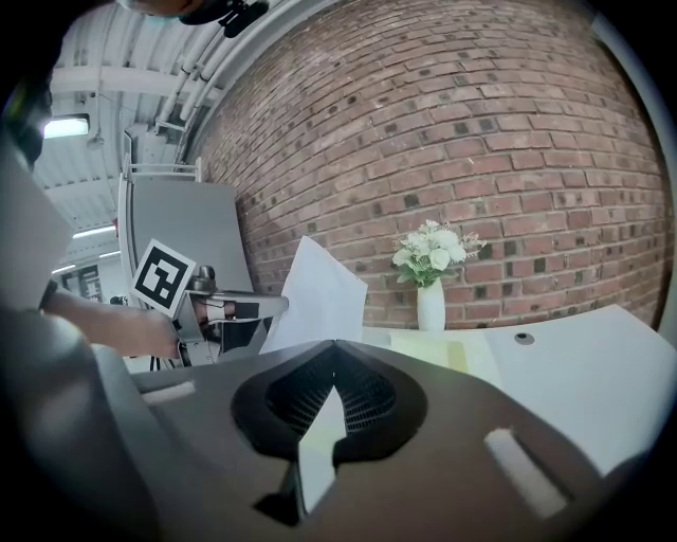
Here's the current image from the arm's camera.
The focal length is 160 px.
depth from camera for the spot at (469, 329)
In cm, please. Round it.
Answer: Looks like 39 centimetres.
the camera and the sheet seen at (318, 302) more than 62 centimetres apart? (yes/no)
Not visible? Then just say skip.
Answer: no
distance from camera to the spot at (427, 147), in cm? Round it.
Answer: It's 35 centimetres away.
